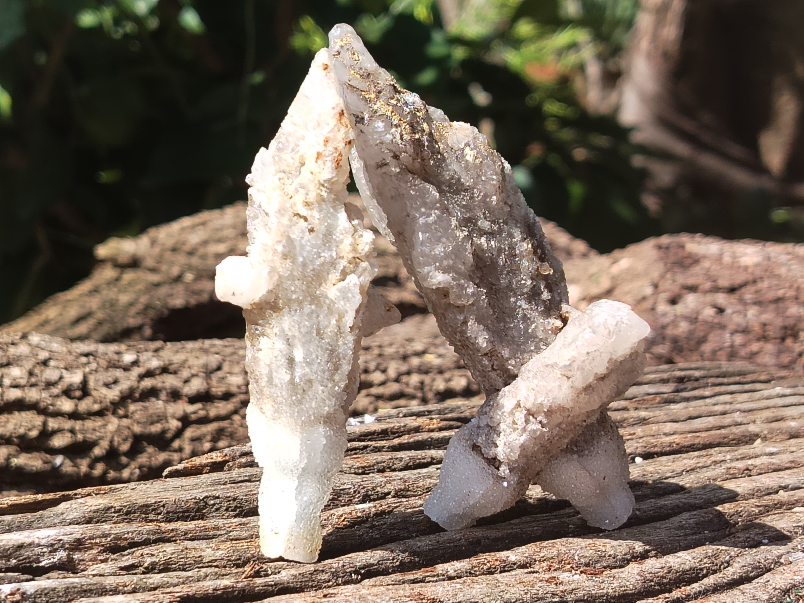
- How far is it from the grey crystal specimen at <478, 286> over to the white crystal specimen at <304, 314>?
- 2.6 cm
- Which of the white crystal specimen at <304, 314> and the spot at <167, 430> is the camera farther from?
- the spot at <167, 430>
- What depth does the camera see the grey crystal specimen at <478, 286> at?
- 15.8 cm
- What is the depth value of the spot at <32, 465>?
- 16.9 cm
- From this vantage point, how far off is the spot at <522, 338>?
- 16.0 cm
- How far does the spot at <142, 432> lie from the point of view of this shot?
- 18.0 cm
